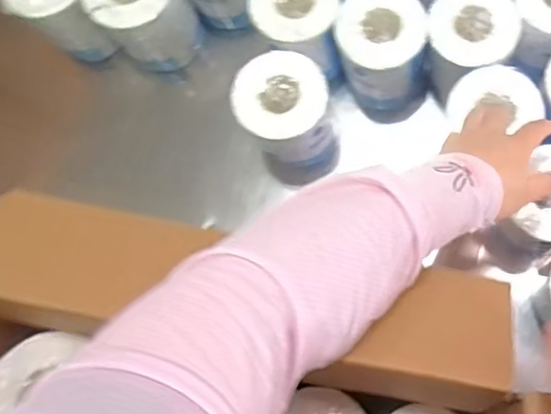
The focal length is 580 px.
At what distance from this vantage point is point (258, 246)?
0.311 meters

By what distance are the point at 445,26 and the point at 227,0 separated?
10.36 inches

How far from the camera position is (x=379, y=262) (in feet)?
1.096

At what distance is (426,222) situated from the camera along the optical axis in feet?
1.222

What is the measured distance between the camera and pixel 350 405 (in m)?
0.543

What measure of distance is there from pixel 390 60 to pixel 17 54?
2.085ft

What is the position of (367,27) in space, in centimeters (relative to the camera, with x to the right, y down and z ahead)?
(10.2, -19.3, 63.1)

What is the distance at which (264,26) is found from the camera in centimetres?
66.0

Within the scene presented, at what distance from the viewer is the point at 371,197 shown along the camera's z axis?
0.354 metres

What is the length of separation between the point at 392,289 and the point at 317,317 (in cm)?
6.9

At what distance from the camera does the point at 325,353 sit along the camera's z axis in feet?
1.073

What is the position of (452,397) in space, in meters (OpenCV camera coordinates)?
(0.161, 0.175, 0.504)

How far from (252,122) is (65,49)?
30.9cm

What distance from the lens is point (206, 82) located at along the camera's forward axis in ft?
2.657

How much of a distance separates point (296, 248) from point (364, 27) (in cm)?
39.4

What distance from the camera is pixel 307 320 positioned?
0.306 metres

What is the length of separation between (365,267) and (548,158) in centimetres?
32.8

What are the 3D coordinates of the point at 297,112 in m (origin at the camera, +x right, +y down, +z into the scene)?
(0.027, -0.100, 0.633)
